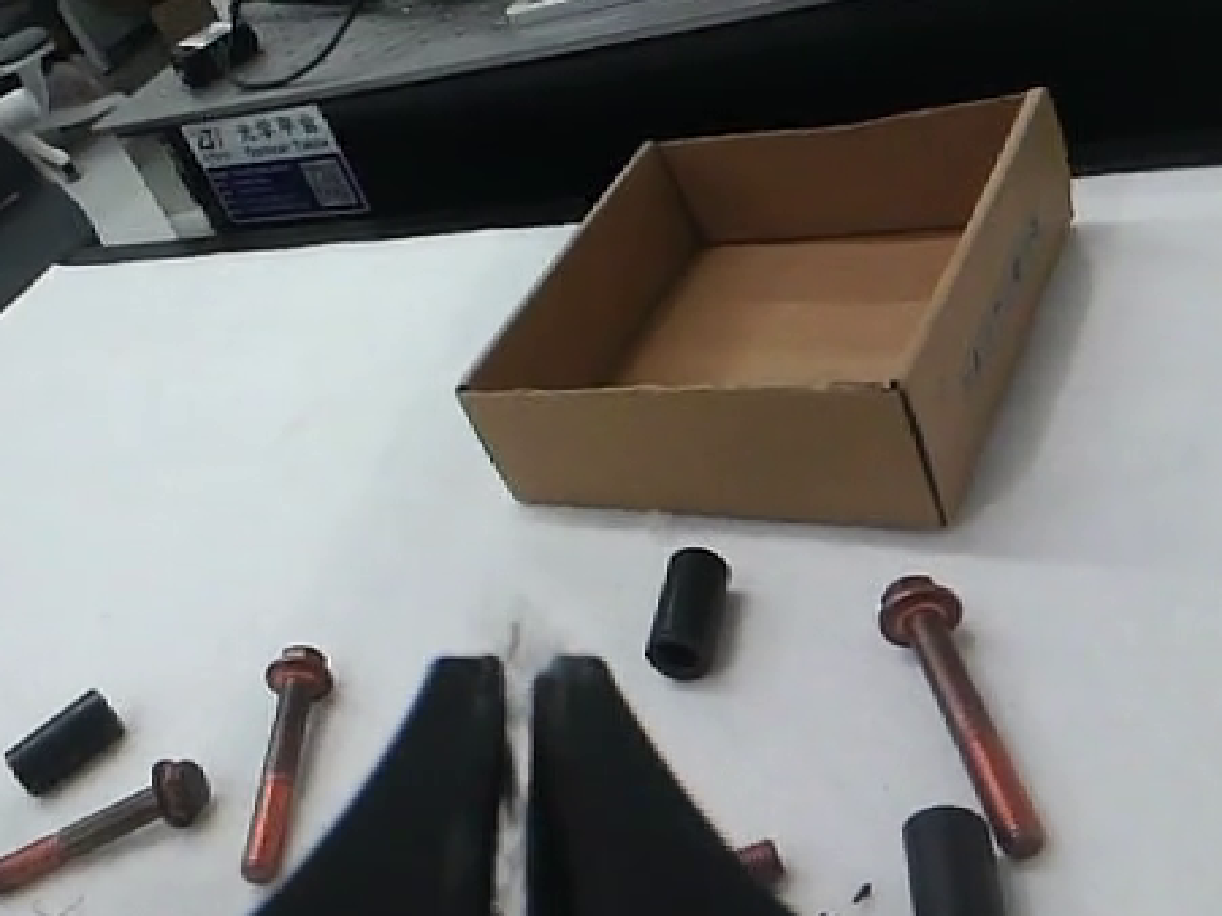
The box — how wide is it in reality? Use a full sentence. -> The real width of the box is roughly 18.3 cm.
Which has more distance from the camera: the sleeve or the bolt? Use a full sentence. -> Of the bolt and the sleeve, the more distant from the viewpoint is the sleeve.
